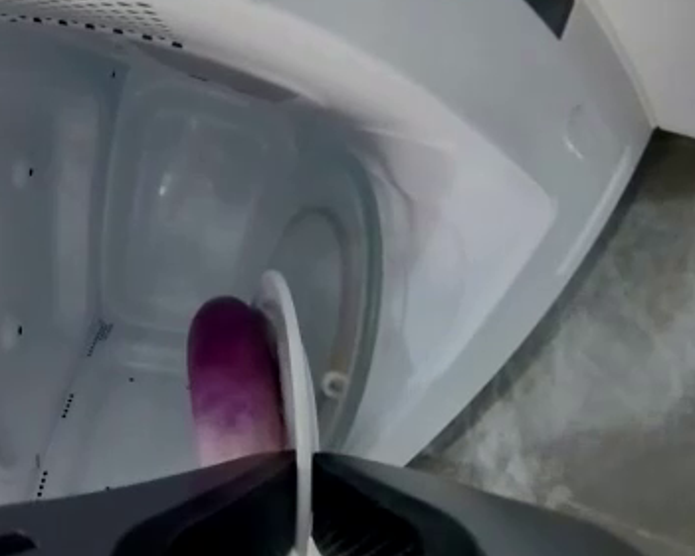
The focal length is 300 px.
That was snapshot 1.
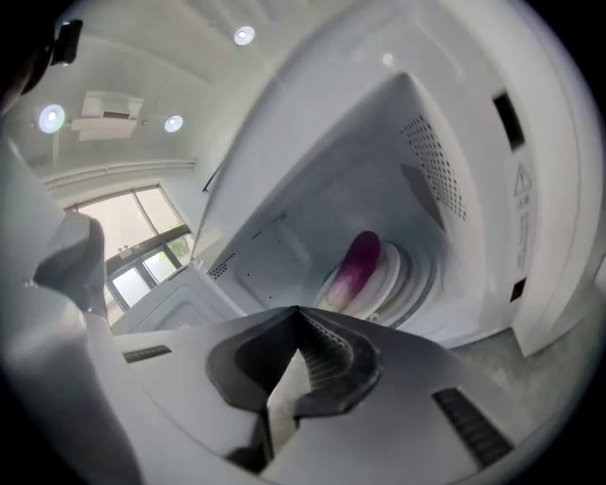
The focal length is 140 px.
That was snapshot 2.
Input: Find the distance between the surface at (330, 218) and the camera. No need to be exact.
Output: about 353 millimeters
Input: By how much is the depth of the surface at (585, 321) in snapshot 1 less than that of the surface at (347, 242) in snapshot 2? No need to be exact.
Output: 267 millimeters
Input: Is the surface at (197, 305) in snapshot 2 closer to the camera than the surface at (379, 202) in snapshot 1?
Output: nope
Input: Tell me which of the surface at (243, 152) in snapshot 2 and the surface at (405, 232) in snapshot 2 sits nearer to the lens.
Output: the surface at (243, 152) in snapshot 2
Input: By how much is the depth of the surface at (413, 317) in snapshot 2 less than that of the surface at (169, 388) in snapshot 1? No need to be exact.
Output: 167 millimeters
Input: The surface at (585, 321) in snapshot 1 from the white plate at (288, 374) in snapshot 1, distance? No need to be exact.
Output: about 112 millimeters
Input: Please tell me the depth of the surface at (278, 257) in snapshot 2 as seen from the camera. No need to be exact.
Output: about 337 millimeters
